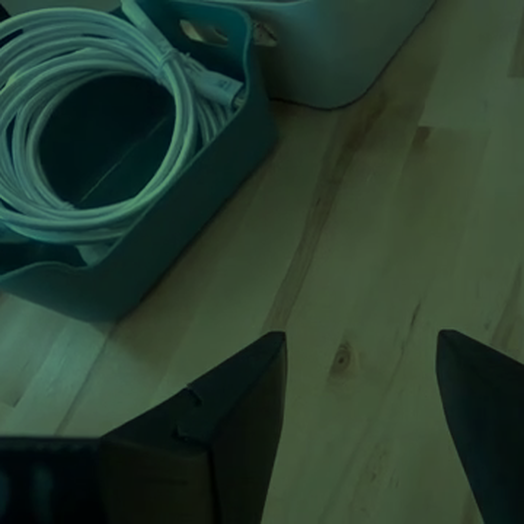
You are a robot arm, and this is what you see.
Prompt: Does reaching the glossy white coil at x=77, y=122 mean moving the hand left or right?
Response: Left

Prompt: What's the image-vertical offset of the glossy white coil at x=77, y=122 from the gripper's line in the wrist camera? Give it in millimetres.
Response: Up by 38mm

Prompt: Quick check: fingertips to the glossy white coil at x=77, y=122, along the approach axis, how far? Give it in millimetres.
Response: 240mm

